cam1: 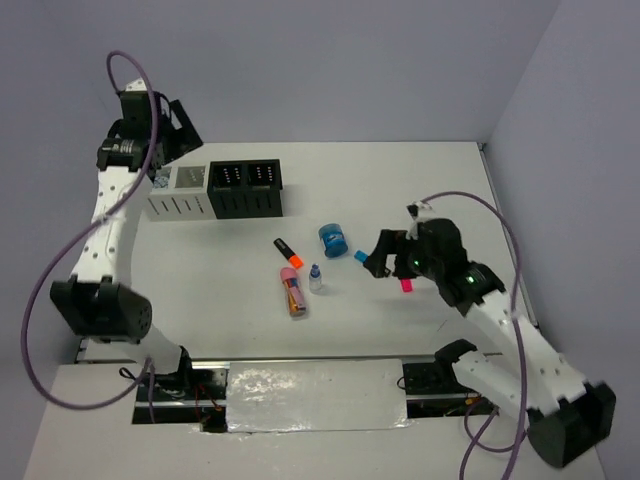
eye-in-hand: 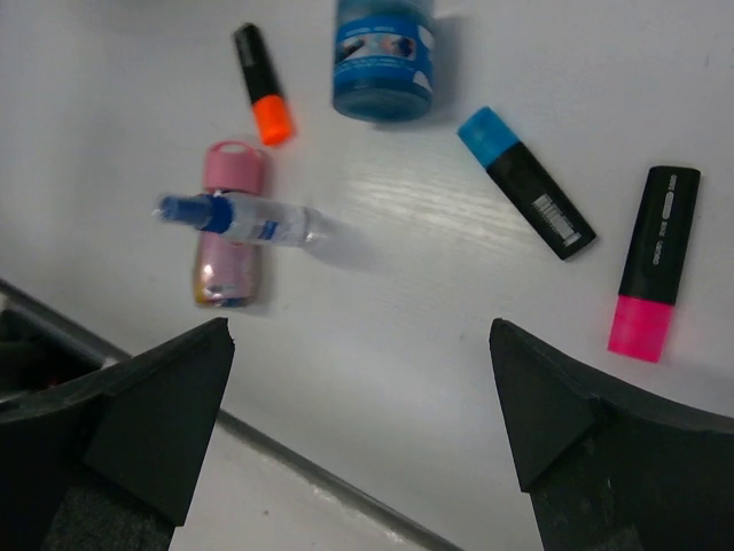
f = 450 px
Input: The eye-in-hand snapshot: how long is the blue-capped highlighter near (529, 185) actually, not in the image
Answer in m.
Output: 0.104 metres
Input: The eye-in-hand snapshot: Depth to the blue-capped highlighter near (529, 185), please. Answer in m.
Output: 0.264 metres
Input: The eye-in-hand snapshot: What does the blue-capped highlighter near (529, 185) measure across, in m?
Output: 0.027 metres
